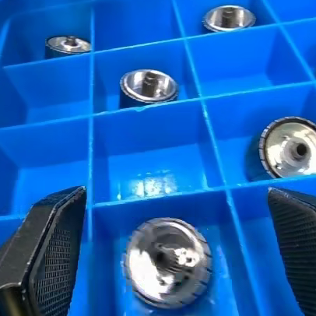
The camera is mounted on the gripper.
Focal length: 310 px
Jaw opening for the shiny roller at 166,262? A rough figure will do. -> Somewhere near 3 centimeters.
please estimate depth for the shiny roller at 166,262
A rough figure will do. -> That's 12 centimeters.
